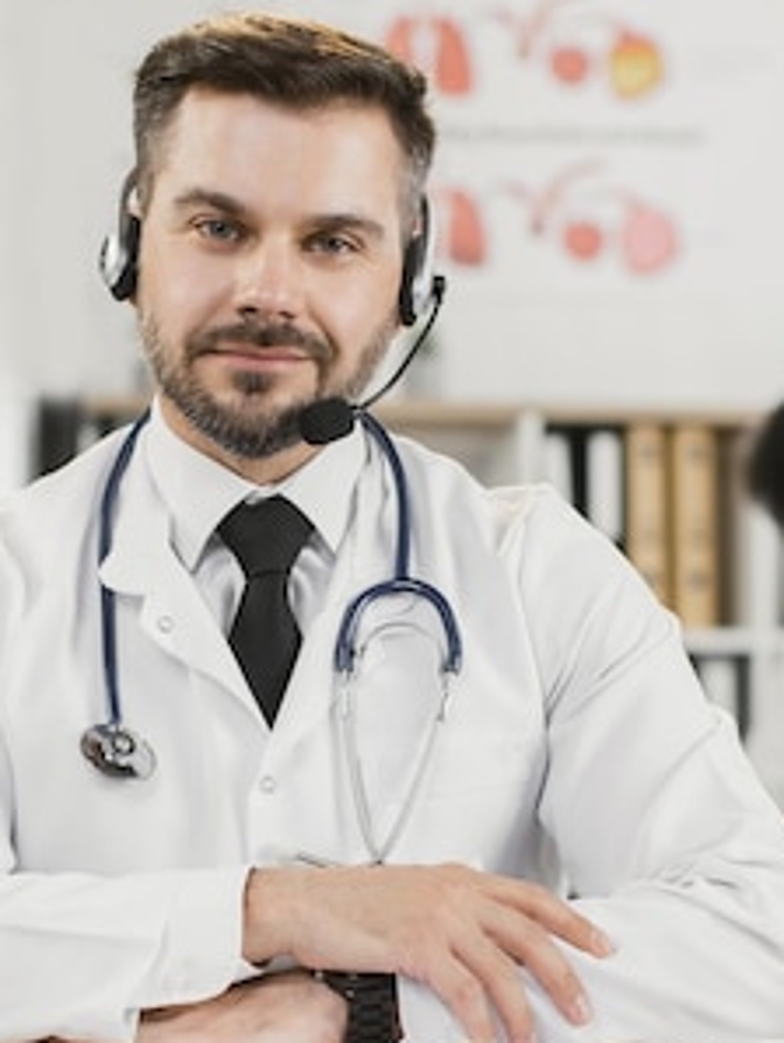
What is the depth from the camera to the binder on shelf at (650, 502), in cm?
452.3
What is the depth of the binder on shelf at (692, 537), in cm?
452.0
